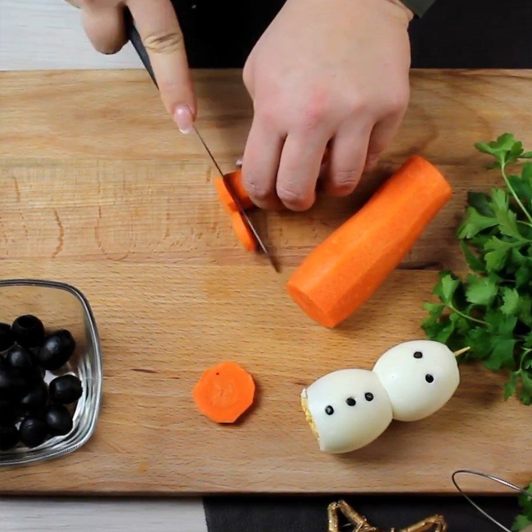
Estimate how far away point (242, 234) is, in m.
0.646
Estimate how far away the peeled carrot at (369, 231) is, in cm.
63.9
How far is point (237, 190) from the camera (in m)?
0.648
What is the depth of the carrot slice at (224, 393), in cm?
62.9
